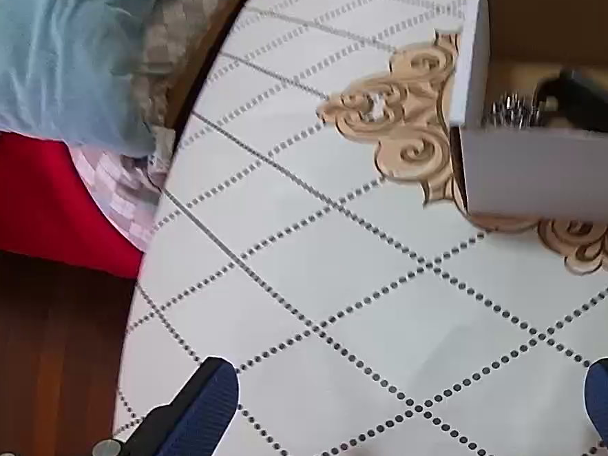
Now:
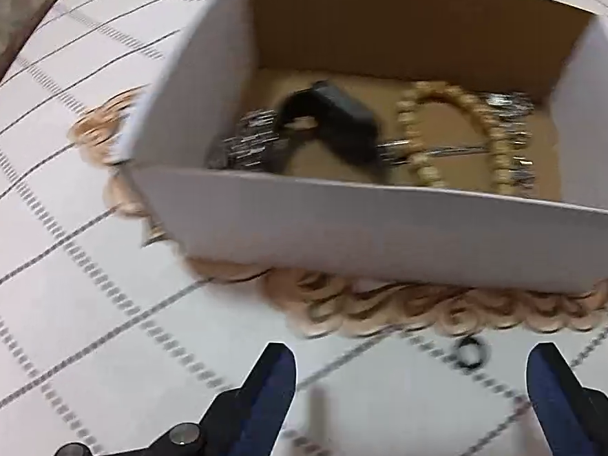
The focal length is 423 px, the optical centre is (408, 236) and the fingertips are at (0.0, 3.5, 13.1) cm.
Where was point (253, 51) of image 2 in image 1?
[489, 46]
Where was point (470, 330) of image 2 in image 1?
out of view
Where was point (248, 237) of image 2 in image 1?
[540, 192]
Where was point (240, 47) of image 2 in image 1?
[486, 43]
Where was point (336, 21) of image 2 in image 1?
[565, 19]
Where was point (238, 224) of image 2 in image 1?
[536, 181]
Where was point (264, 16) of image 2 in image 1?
[497, 17]
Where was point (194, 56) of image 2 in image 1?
[475, 47]
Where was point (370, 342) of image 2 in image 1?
out of view
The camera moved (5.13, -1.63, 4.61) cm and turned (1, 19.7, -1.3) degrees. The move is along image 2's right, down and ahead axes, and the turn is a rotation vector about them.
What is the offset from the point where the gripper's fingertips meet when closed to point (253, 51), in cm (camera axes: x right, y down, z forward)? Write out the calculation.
In image 1: (489, 46)
Lens distortion: too large to triangulate
Depth ≈ 19.5 cm
Right of the camera ≈ -8.1 cm
Down from the camera ≈ -9.7 cm
Offset = (right, down, depth) - fingertips = (-8.1, -9.7, 19.5) - (0.0, 3.5, 13.1) = (-8.1, -13.2, 6.4) cm
Between the fingers? no
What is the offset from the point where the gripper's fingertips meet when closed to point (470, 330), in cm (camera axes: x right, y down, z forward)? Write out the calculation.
In image 1: out of view, so can't triangulate
Depth ≈ 16.7 cm
Right of the camera = (x - centre x) * depth / focal length = (470 - 408) * 16.7 / 423 = 2.4 cm
Down from the camera = (y - centre y) * depth / focal length = (330 - 236) * 16.7 / 423 = 3.7 cm
Offset = (right, down, depth) - fingertips = (2.4, 3.7, 16.7) - (0.0, 3.5, 13.1) = (2.4, 0.2, 3.6) cm
Between the fingers? no
